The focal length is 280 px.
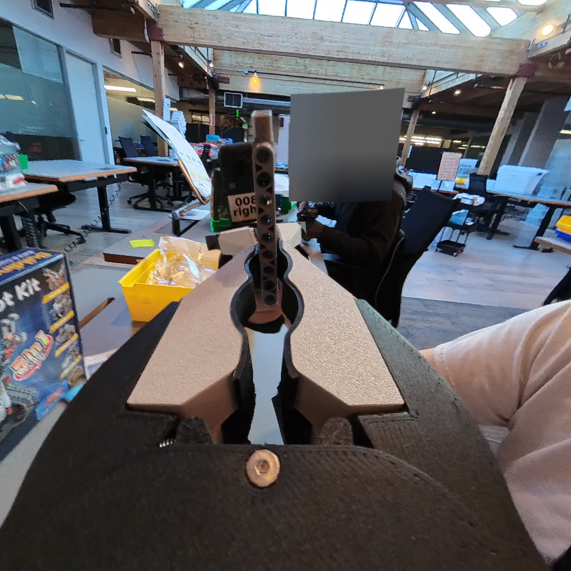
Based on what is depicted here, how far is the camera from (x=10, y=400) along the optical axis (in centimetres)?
33.0

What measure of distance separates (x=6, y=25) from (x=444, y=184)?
6.593 meters

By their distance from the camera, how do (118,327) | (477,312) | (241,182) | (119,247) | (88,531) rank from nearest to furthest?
1. (88,531)
2. (241,182)
3. (118,327)
4. (119,247)
5. (477,312)

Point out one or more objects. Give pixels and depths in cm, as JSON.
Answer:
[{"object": "yellow bin", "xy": [150, 289], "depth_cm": 57.7}, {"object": "seated person", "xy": [353, 238], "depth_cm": 116.9}, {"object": "robot kit box", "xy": [1, 328], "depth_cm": 30.1}, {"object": "flat tan strip", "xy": [262, 125], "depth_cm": 9.9}]

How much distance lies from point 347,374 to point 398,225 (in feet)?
4.115

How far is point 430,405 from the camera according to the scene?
67 mm

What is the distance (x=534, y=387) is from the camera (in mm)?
321

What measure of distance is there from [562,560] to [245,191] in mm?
433

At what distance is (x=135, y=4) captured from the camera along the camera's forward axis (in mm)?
4386

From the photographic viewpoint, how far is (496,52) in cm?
494.4

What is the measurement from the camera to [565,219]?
2.040 metres

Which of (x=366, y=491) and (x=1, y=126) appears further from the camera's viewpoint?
(x=1, y=126)

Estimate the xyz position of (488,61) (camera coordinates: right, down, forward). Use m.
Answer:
(3.599, -4.000, 4.997)

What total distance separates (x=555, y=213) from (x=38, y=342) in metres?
6.858

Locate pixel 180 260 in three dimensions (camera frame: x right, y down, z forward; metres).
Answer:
(-0.265, -0.065, 0.688)

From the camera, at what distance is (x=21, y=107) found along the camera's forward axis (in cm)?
401.7

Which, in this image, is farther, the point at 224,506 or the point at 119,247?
the point at 119,247

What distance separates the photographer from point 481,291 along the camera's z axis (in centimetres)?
284.7
